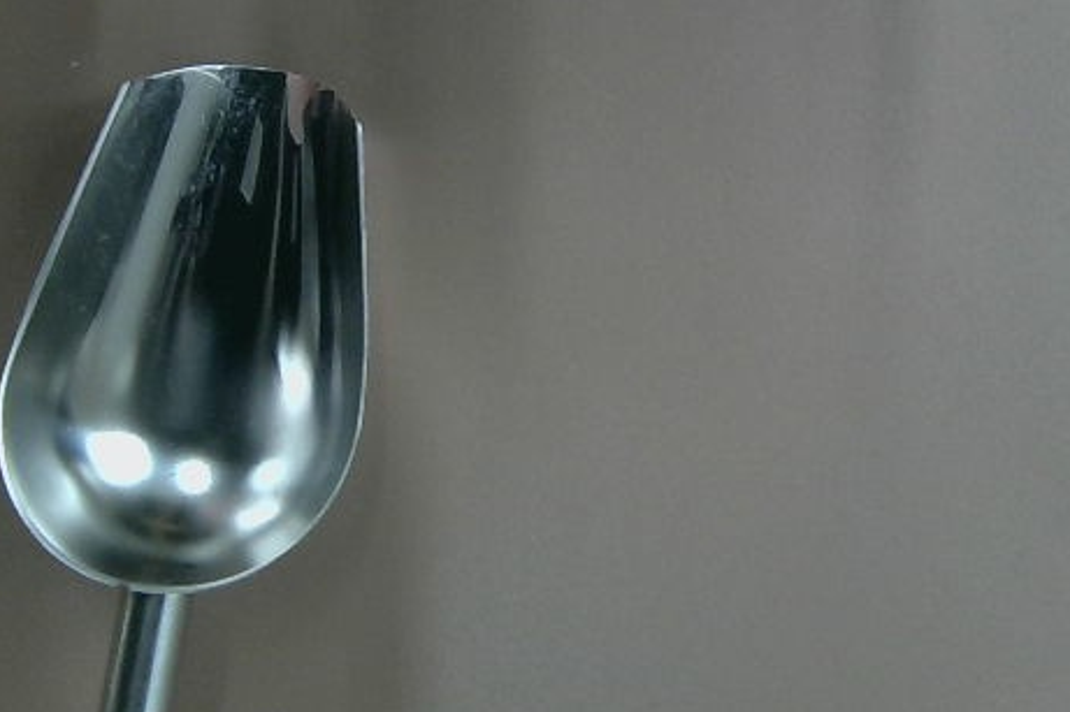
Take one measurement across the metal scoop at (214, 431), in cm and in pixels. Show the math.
Actual size ≈ 9.6 cm
Edge pixels: (10, 359), (341, 476)
Size in pixels = √((341 - 10)² + (476 - 359)²) = 351 px
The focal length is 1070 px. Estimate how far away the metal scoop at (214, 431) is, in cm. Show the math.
Depth = focal length × actual size / size in pixels = 1070 × 9.6 / 351 = 29.3 cm
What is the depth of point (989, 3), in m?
0.33
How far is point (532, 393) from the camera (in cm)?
33.5
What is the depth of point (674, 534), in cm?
33.7
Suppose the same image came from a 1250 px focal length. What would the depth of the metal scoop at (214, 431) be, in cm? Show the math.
Depth = focal length × actual size / size in pixels = 1250 × 9.6 / 351 = 34.2 cm
